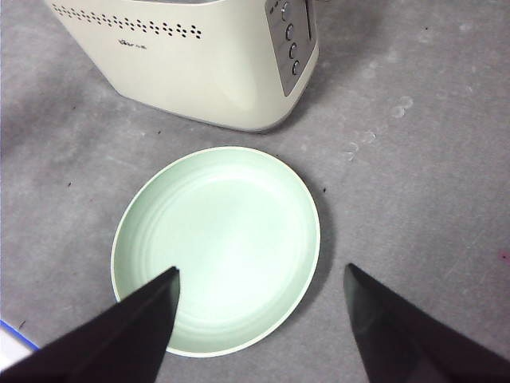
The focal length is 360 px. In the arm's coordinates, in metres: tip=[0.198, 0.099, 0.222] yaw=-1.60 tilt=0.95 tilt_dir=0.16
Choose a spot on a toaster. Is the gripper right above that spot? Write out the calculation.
Toaster: at (224, 63)
Going straight down, the gripper lands at: (324, 355)
Error right in the image ~ -0.052 m
Error up in the image ~ 0.211 m
Image right, in the arm's axes = (cos(yaw), sin(yaw)) = (cos(-1.60), sin(-1.60)) = (-0.029, -1.000)
Image up, in the arm's axes = (-sin(yaw), cos(yaw)) = (1.000, -0.029)
Move = error right * image right + error up * image up = -0.052 * (-0.029, -1.000) + 0.211 * (1.000, -0.029) = (0.213, 0.046) m
Target = tip + move = (0.198, 0.099) + (0.213, 0.046) = (0.411, 0.145) m
Length of the move = sqrt(0.213**2 + 0.046**2) = 0.218 m
Lined up (within 0.02 m)? 0.218 >= 0.02, so no
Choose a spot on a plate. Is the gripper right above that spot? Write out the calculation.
Plate: at (227, 215)
Going straight down, the gripper lands at: (324, 355)
Error right in the image ~ -0.084 m
Error up in the image ~ 0.130 m
Image right, in the arm's axes = (cos(yaw), sin(yaw)) = (cos(-1.60), sin(-1.60)) = (-0.029, -1.000)
Image up, in the arm's axes = (-sin(yaw), cos(yaw)) = (1.000, -0.029)
Move = error right * image right + error up * image up = -0.084 * (-0.029, -1.000) + 0.130 * (1.000, -0.029) = (0.132, 0.080) m
Target = tip + move = (0.198, 0.099) + (0.132, 0.080) = (0.330, 0.179) m
Length of the move = sqrt(0.132**2 + 0.080**2) = 0.154 m
Lined up (within 0.02 m)? 0.154 >= 0.02, so no
